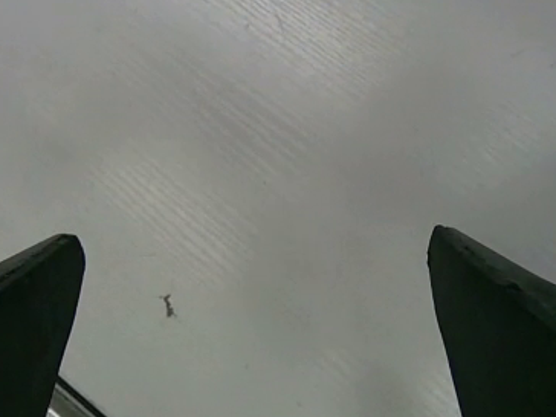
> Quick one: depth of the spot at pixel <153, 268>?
That's 326 mm.
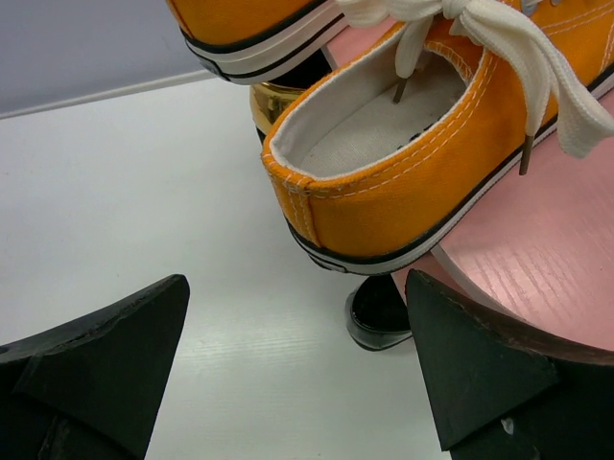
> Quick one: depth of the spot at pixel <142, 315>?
That's 109 mm.
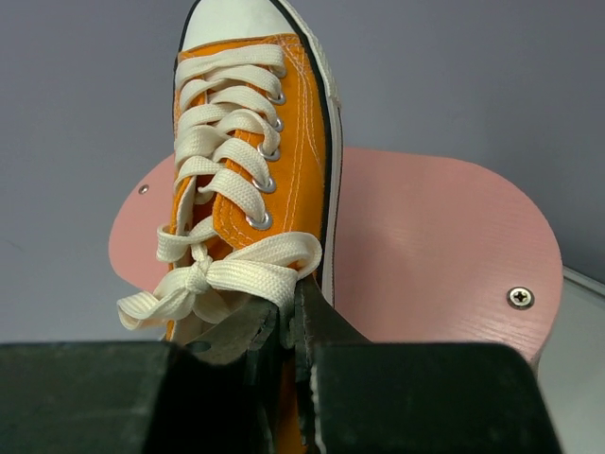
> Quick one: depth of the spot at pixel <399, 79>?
That's 511 mm.
